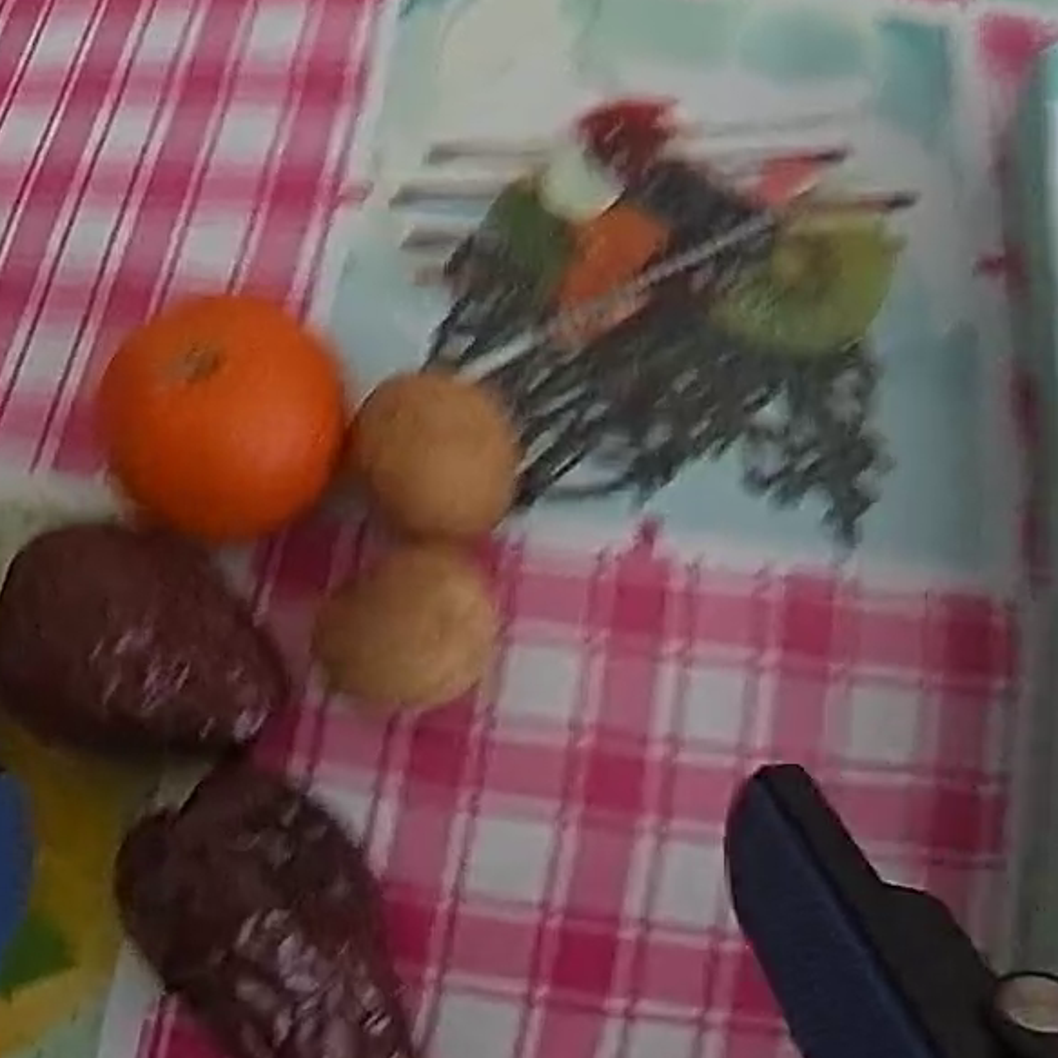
<question>Determine the physical width of the small brown fruit at x=431, y=447.</question>
<answer>2.4 centimetres.</answer>
<question>Which one's further back, the small brown fruit at x=431, y=447 or the dark wrinkled fruit at x=249, y=899?</question>
<answer>The small brown fruit.</answer>
